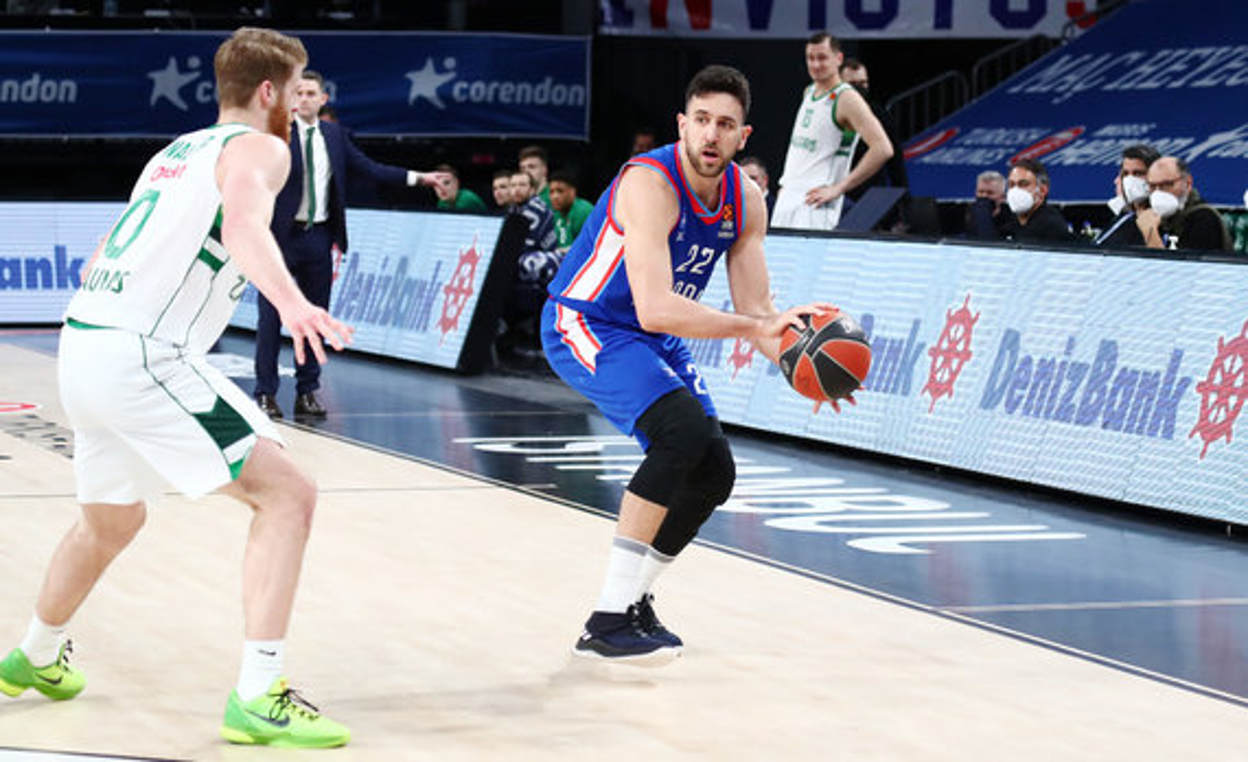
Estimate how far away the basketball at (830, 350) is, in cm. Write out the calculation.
Endpoints: (778, 357), (872, 357)
Real span ≈ 27.8 cm
Span in pixels = 872 - 778 = 94 px
Focal length ≈ 2080 px
Depth = focal length × real span / span in pixels = 2080 × 27.8 / 94 = 615.1 cm
